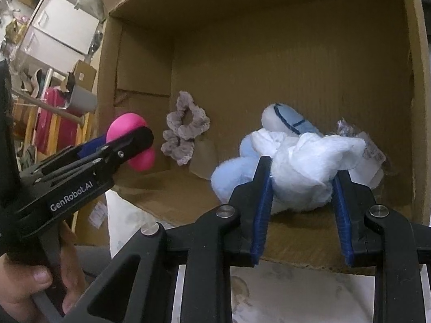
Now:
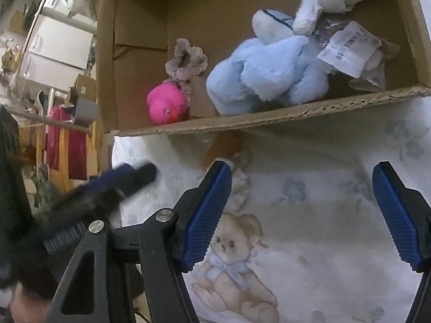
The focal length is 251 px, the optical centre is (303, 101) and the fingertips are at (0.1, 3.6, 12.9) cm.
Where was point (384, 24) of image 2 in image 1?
[393, 139]
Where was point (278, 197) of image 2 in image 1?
[268, 271]
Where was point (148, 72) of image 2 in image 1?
[148, 122]
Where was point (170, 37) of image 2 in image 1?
[174, 86]
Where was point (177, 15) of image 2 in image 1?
[183, 64]
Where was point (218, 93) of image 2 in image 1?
[224, 197]
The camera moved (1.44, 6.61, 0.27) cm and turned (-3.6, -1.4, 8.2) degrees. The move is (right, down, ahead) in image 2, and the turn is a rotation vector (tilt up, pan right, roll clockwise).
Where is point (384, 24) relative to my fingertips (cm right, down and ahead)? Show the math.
In image 1: (393, 139)
Lens distortion: too large to triangulate
Depth: about 17.8 cm
Right of the camera: about 6.2 cm
Down from the camera: about -5.9 cm
Offset = (right, down, depth) - fingertips = (6.2, -5.9, 17.8) - (0.1, 3.6, 12.9) = (6.1, -9.5, 4.9) cm
If I closed now, would that point be between the fingertips? no
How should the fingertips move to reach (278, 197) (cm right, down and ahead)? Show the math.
In image 1: (268, 271)
Lens distortion: too large to triangulate
Depth: about 19.4 cm
Right of the camera: about -2.1 cm
Down from the camera: about 7.8 cm
Offset = (right, down, depth) - fingertips = (-2.1, 7.8, 19.4) - (0.1, 3.6, 12.9) = (-2.2, 4.2, 6.5) cm
If I closed now, would that point be between the fingertips? no
